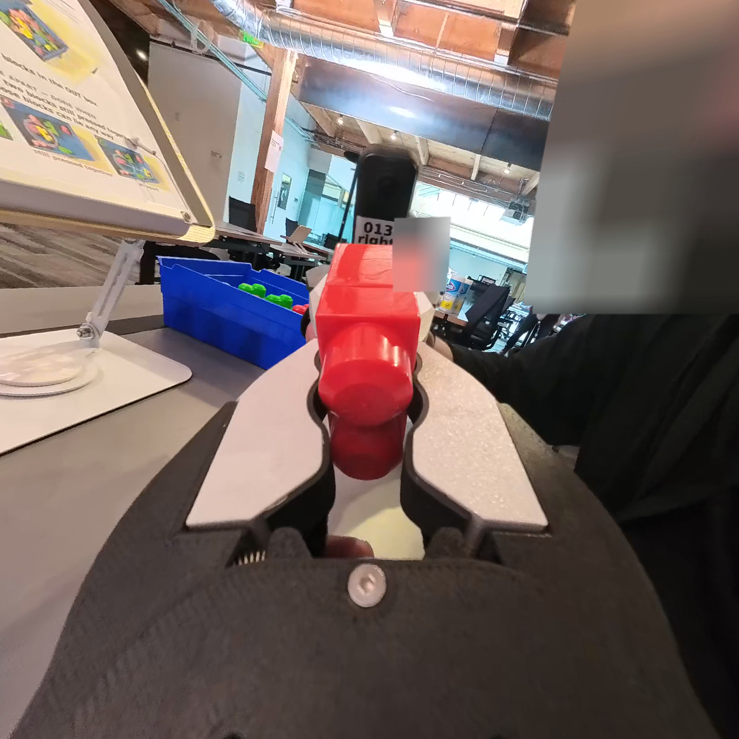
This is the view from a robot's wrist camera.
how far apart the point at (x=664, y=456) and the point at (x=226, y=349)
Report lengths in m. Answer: roughly 0.500 m
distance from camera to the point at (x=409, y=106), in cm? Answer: roughly 373.3 cm
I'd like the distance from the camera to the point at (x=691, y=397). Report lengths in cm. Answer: roughly 23.8 cm
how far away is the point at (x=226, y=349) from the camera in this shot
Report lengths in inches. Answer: roughly 18.2 in
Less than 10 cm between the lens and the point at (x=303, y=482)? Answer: yep
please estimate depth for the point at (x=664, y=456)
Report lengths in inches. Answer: roughly 9.1 in
